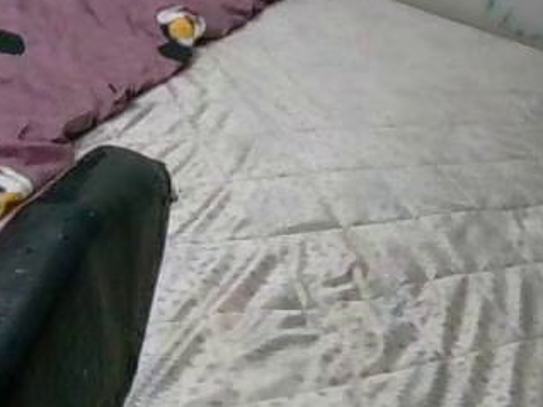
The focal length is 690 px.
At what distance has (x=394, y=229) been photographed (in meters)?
0.751

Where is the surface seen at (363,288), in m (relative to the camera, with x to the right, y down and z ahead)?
(0.089, 0.081, 0.670)

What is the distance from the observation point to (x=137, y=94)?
881 mm

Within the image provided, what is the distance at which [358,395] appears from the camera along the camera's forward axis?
0.568 m

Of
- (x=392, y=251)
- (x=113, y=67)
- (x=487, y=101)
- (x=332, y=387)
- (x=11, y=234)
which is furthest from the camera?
(x=487, y=101)

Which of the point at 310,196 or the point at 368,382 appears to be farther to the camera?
the point at 310,196

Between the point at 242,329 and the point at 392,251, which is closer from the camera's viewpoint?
the point at 242,329

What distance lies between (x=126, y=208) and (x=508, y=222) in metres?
0.777

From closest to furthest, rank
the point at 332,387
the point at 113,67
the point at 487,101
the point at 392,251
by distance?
1. the point at 332,387
2. the point at 392,251
3. the point at 113,67
4. the point at 487,101

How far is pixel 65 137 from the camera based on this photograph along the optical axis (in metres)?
0.762

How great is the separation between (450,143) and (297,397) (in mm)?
489

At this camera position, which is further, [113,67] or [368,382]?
[113,67]

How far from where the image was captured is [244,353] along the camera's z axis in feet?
1.919

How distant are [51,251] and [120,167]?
0.071ft

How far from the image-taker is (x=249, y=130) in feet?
2.823

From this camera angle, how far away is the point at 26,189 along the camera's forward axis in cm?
69.3

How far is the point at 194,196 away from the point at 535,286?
36.8cm

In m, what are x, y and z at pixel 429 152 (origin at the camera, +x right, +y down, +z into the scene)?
(0.209, -0.066, 0.896)

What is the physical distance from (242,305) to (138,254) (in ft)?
1.778

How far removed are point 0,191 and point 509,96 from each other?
78.0 cm

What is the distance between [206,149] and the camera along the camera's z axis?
81.3cm

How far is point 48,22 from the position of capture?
0.954m

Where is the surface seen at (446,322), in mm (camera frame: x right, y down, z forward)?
(165, 111, 652)
